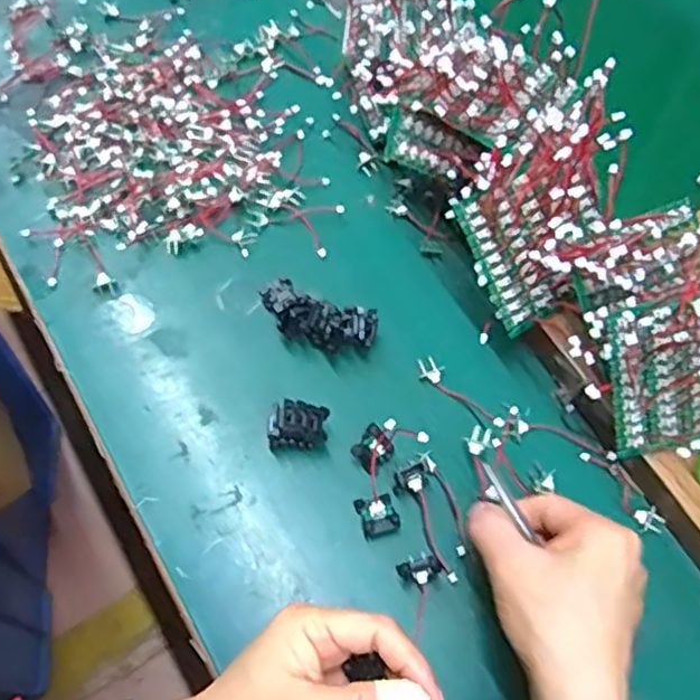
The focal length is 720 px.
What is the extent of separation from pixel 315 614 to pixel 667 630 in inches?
7.92

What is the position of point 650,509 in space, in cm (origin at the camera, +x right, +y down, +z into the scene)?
(16.7, 9.1, 41.2)

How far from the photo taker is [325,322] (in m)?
0.438

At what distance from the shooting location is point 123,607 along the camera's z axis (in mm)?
1057

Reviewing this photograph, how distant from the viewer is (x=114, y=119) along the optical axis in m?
0.519

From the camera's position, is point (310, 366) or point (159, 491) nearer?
point (159, 491)

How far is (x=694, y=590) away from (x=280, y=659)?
235 millimetres

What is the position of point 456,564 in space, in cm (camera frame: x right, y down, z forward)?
(5.8, 11.8, 39.3)

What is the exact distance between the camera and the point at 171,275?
473 mm

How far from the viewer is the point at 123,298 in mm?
462

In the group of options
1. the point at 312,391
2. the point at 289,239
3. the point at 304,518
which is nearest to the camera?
the point at 304,518

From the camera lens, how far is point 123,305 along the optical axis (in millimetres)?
459

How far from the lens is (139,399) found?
43.0 centimetres

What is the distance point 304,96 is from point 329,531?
0.319m

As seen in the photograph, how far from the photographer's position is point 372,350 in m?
0.458

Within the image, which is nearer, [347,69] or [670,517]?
[670,517]

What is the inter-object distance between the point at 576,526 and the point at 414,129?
0.261 metres

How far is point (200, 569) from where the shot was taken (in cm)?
38.6

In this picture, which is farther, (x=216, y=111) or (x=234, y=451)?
(x=216, y=111)

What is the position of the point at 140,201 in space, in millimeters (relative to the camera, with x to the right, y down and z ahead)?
(-141, -98, 489)

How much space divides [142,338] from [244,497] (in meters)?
0.123

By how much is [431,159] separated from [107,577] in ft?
2.850

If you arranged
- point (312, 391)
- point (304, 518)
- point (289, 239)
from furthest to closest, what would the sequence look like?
1. point (289, 239)
2. point (312, 391)
3. point (304, 518)
